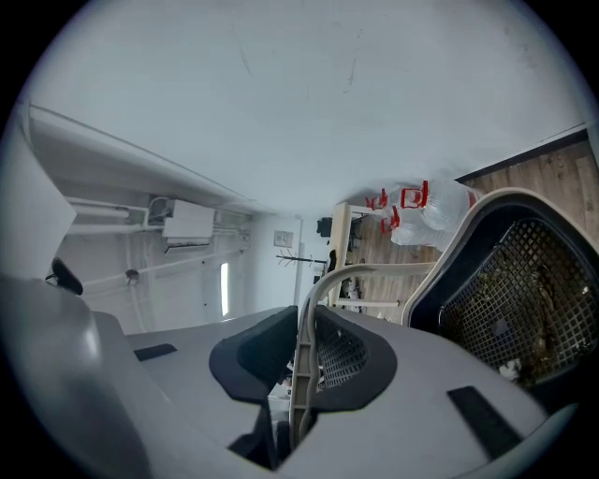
Operator: What's the extra depth of the spot at column 246, row 270 beyond the spot at column 423, row 202 (m)? Format: JSON
Robot: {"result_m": 2.679}
Operator: Tell me how far into the scene the spot at column 203, row 277 sits, measured from the camera. [m] Format: JSON
Robot: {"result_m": 2.186}
Operator: Say whether the spot at column 215, row 166 sits closer to the lens than the spot at column 401, row 309 does. Format: JSON
Robot: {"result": true}
Operator: From the camera, how far is the spot at column 215, row 210 (m)? Format: JSON
Robot: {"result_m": 2.092}
Operator: Distance of the spot at column 203, row 277 relative to the spot at column 246, row 270 (m)? Format: JSON
Robot: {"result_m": 1.096}
